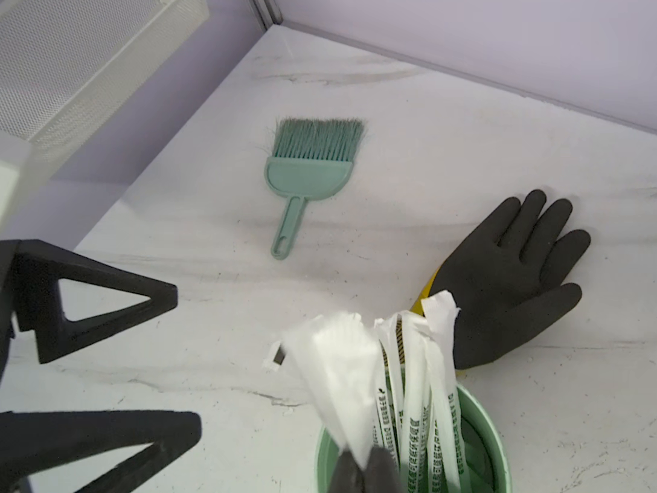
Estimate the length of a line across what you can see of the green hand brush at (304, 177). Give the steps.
Real span ≈ 18.8 cm
Opposite edges: (281, 258), (322, 120)
Span in the image = √((322 - 281)² + (258 - 120)²) = 144 px
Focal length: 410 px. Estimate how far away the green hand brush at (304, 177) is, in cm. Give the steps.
Distance = focal length × real span / span in the image = 410 × 18.8 / 144 = 53.5 cm
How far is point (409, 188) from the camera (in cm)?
48.2
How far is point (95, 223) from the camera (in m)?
0.588
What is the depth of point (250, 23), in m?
0.694
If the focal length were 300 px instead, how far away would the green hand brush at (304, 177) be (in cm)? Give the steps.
Distance = focal length × real span / span in the image = 300 × 18.8 / 144 = 39.2 cm
